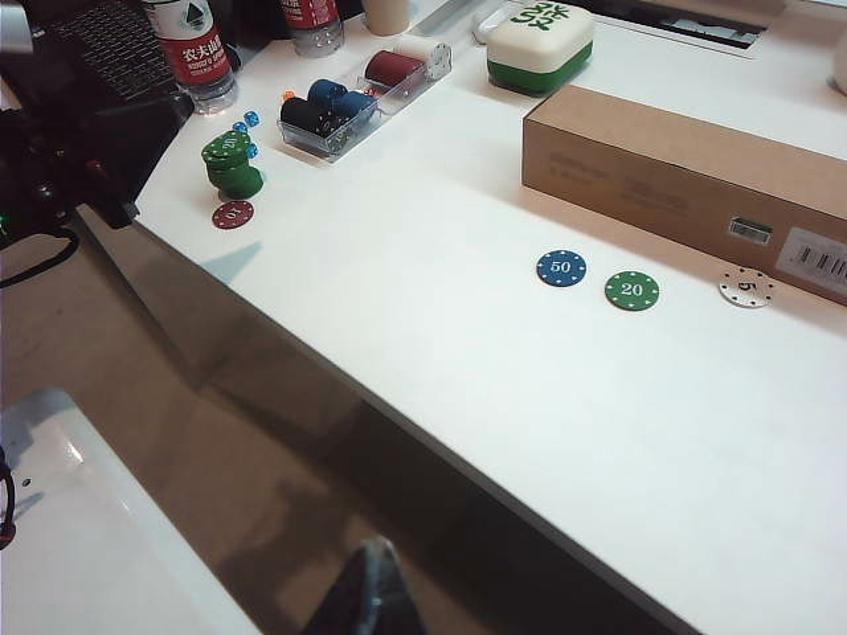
Prompt: How far do I need to slide sideways to line up with the green chip seen at (x=630, y=290)?
Response: My estimate is 15.2 centimetres to the right.

Prompt: What distance is the rectangular box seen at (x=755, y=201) from the robot's fingertips?
Response: 41.2 centimetres, roughly.

Prompt: What's the distance from the claw tips to the blue chip seen at (x=560, y=267)?
Response: Distance is 40.3 centimetres.

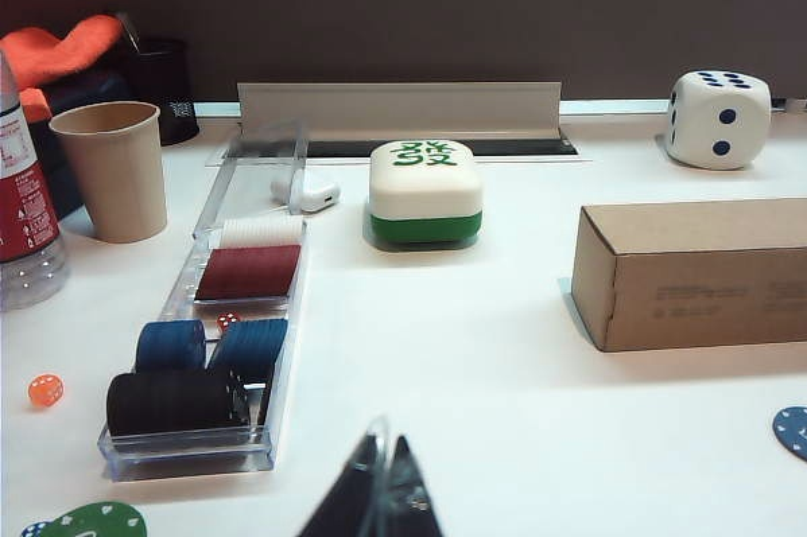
Prompt: How far do I need to slide sideways to line up with the rectangular box seen at (x=668, y=275)?
Response: My estimate is 13.5 centimetres to the right.

Prompt: What distance is the paper cup from the robot's fingertips?
Response: 41.2 centimetres, roughly.

